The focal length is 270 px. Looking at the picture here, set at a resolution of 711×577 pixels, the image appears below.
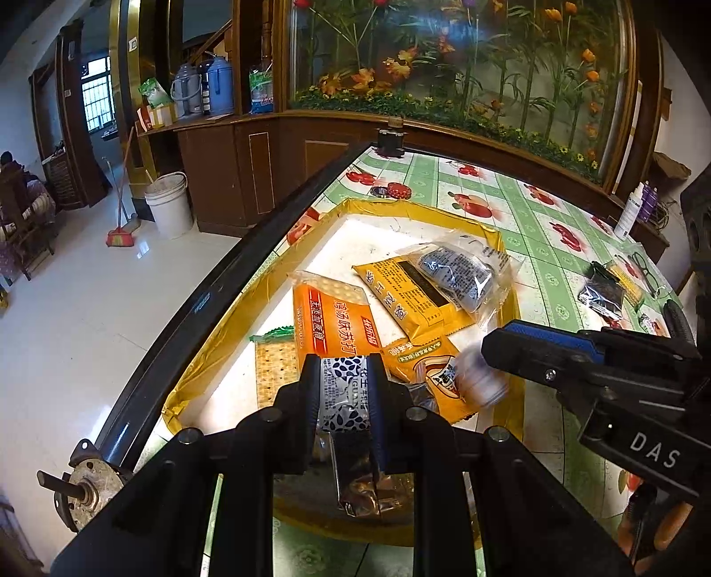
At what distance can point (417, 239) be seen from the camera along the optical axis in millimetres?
306

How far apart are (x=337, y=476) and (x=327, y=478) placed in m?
0.026

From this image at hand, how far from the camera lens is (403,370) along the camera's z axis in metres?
0.169

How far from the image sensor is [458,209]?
1.261 feet

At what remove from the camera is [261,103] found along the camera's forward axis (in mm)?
1124

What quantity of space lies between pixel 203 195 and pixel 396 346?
1629 mm

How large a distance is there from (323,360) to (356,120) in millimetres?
1282

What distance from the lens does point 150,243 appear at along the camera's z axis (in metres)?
1.556

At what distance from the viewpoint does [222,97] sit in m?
1.102

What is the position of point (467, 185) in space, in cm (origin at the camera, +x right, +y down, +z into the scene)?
(24.3, -20.5, 46.5)

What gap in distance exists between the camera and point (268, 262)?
0.822 ft

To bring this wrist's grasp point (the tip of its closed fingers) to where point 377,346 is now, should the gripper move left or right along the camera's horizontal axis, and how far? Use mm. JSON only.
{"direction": "right", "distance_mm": 23}

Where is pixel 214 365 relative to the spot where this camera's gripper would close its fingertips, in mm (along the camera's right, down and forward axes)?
(-84, 15, 32)

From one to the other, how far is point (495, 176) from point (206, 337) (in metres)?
0.649

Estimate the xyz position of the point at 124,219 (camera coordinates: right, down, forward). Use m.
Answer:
(-1.786, -0.593, 1.672)

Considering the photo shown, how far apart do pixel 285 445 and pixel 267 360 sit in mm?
108

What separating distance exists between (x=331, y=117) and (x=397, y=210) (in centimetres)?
109.9

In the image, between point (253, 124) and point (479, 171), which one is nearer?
point (479, 171)

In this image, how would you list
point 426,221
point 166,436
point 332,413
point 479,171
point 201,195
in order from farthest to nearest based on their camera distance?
point 201,195 → point 479,171 → point 426,221 → point 166,436 → point 332,413

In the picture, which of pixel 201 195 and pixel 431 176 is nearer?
pixel 431 176

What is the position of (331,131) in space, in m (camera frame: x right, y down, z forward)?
(-0.049, -0.769, 1.162)

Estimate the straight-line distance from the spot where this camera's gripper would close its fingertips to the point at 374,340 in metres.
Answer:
0.052

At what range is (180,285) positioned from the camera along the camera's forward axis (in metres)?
1.285

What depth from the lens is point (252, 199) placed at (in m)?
1.417

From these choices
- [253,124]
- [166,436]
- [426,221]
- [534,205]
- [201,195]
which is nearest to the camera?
[166,436]

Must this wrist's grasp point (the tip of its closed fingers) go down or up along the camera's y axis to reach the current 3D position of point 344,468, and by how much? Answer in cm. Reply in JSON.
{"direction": "down", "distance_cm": 4.7}

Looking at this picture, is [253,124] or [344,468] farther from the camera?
[253,124]
